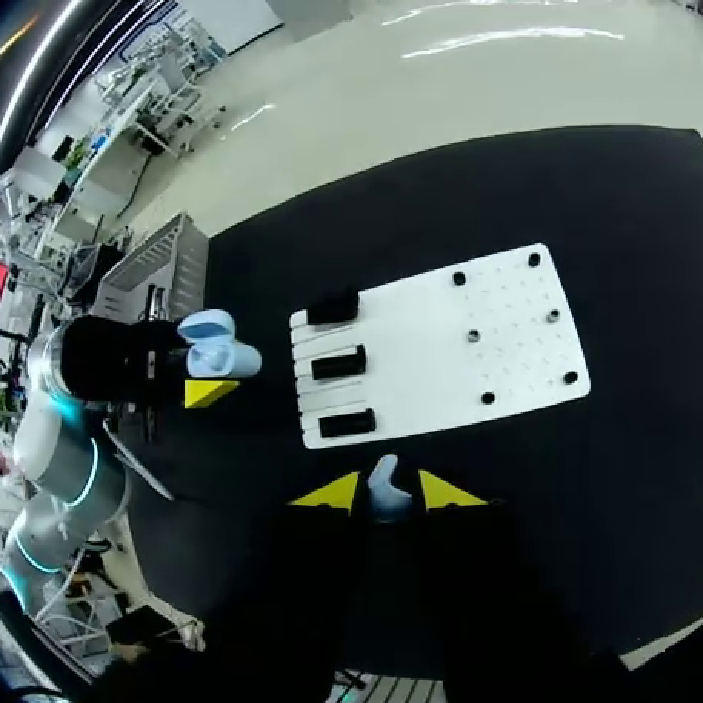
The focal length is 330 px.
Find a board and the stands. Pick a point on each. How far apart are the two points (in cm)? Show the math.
Board: at (449, 346), depth ~ 31.1 cm
Stands: at (339, 365), depth ~ 31.6 cm
Offset in the image plane ~ 10.9 cm
Depth offset = 31.6 - 31.1 = 0.5 cm
Straight-line distance = sqrt(offset in the image plane**2 + depth offset**2) = sqrt(10.9**2 + 0.5**2) = 10.9 cm
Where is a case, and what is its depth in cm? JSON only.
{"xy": [216, 346], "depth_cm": 18.3}
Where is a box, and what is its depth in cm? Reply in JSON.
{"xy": [159, 269], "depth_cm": 49.7}
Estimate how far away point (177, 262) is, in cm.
37.6
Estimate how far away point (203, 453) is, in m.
0.379
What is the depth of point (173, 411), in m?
0.411
